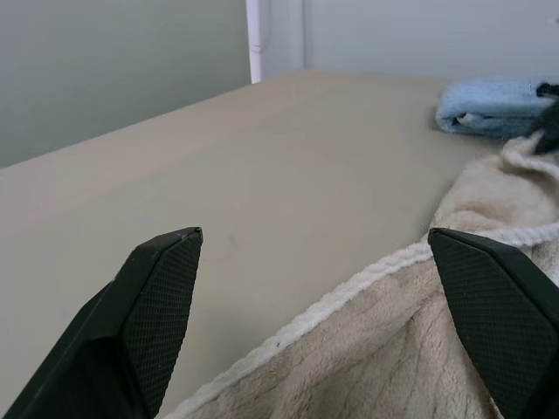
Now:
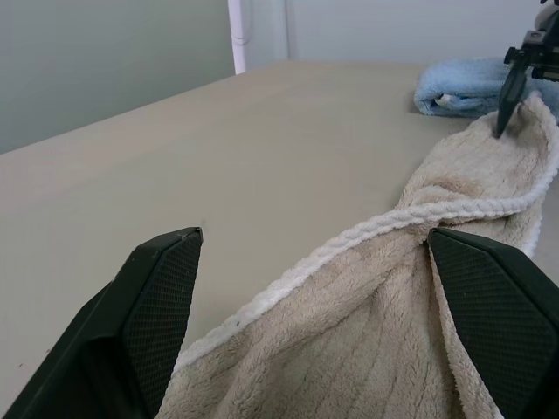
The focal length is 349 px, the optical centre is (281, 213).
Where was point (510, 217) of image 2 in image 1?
[539, 246]
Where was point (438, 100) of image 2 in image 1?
[460, 119]
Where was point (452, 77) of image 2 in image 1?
[476, 97]
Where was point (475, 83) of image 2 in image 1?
[499, 104]
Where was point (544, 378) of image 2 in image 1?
on the gripper
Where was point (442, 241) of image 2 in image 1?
on the gripper
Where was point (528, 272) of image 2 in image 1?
on the gripper
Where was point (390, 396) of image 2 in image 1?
out of view
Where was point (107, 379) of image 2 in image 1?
on the gripper
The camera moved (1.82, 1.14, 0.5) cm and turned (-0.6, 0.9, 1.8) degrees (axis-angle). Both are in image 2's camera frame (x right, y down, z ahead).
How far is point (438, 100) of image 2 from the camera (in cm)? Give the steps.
In image 1: (460, 119)
Lens distortion: small
Corrected for the turn = (460, 119) rotated by (0.6, -0.9, -1.8) degrees = (451, 110)
Parallax in x = 451 - 438 = 13 px
Pixels from centre = 451 - 281 = 170 px
Depth = (focal length * move right - pixels from centre * move ahead) / parallax = (349 * 1.82 - 170 * 0.5) / 13 = (635.18 - 85) / 13 = 550.18 / 13 = 42.3 cm
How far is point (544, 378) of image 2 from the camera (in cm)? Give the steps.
In image 1: it moves with the camera, so can't triangulate
Depth by eye: about 6.1 cm
